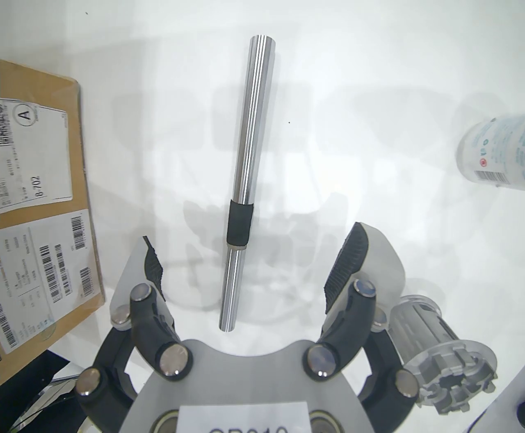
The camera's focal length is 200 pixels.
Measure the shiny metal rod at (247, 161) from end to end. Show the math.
Actual size ~ 23.0 cm
Endpoints: (227, 331), (263, 36)
Size in pixels = sqrt((263 - 227)**2 + (331 - 36)**2) = 297 px
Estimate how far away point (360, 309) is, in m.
0.068
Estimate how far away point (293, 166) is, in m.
0.144
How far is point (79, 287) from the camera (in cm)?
19.2
